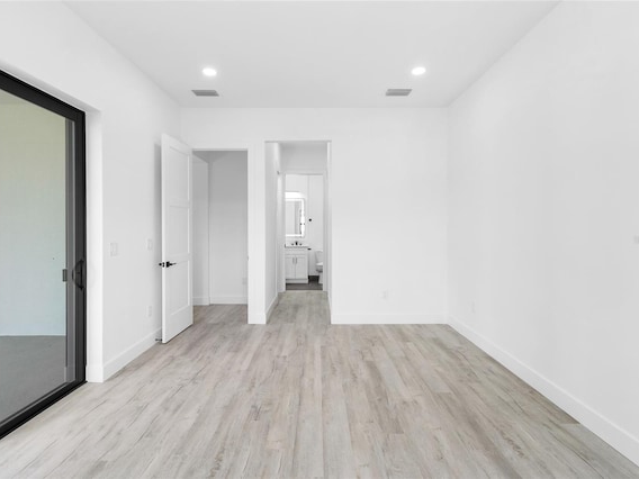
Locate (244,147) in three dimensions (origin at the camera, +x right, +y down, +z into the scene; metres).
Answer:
(-0.97, -1.18, 4.59)

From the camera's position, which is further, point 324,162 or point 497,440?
point 324,162

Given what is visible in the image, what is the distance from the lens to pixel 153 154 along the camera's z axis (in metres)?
3.74

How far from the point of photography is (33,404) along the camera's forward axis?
234 centimetres

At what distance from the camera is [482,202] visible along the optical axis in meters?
3.63

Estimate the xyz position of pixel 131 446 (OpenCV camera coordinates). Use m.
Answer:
(-1.05, 1.16, 1.97)

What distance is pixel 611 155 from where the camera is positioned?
2.05 m

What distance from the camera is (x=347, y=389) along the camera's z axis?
8.87ft

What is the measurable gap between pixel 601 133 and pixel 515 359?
1.84m

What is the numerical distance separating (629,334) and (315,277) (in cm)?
702

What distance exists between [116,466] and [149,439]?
0.80 feet

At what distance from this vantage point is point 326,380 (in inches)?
113

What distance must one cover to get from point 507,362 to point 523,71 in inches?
96.0

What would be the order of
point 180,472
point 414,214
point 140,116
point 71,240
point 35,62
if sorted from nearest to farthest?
1. point 180,472
2. point 35,62
3. point 71,240
4. point 140,116
5. point 414,214

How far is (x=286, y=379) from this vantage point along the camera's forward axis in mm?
2886

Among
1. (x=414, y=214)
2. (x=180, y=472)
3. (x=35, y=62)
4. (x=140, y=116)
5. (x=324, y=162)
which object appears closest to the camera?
(x=180, y=472)

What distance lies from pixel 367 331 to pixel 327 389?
168 centimetres

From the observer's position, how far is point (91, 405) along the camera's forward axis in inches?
96.0

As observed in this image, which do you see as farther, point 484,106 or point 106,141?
point 484,106

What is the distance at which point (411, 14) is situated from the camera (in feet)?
8.51

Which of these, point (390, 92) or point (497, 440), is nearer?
point (497, 440)

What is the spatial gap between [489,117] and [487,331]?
2.08 metres

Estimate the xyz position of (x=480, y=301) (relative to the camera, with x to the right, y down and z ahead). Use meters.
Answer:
(1.65, 0.64, 3.68)
